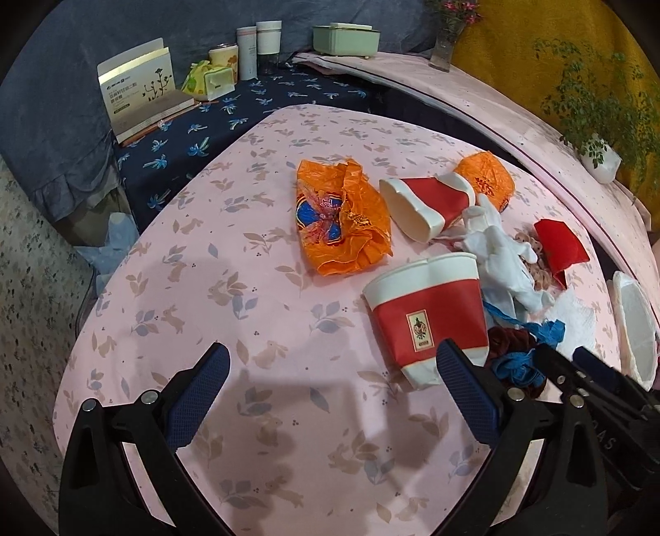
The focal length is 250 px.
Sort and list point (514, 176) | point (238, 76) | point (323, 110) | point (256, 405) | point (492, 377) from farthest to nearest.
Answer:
point (238, 76) → point (323, 110) → point (514, 176) → point (256, 405) → point (492, 377)

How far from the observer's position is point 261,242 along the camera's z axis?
0.233 m

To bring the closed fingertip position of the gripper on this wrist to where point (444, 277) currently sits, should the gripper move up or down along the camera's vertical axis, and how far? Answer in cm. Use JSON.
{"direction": "up", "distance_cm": 2.8}

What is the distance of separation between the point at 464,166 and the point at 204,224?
32.5cm

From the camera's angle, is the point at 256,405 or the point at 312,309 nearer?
the point at 256,405

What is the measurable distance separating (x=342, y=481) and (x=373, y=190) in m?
0.267

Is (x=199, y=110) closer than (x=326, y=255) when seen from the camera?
No

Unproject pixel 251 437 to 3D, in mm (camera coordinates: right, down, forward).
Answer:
(-55, 117, 141)

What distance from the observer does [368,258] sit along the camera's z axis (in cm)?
20.6

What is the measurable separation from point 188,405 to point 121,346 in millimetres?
169

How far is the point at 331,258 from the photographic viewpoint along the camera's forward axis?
0.195 m

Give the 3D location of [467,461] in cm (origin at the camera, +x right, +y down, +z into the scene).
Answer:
(10.5, 14.9, 13.1)

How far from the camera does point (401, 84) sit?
1.621ft

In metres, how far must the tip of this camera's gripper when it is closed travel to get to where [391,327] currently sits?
0.058

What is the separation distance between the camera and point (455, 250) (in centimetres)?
23.9

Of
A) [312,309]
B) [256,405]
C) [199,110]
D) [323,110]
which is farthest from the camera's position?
[199,110]

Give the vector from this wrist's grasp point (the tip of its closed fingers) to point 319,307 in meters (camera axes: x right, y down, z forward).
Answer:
(-0.009, -0.004, 0.069)

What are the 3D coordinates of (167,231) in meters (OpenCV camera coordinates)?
(-0.179, -0.040, 0.236)

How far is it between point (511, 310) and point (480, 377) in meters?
0.143

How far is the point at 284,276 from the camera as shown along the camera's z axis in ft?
0.701

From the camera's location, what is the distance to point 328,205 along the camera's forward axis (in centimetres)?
25.9

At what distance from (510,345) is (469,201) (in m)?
0.146

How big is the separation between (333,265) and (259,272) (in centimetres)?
6.7

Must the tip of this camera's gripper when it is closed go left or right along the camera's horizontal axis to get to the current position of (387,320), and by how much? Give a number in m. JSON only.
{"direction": "right", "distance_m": 0.040}

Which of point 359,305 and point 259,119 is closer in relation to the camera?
point 359,305

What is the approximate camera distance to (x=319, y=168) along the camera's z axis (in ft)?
0.894

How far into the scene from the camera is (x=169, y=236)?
0.763ft
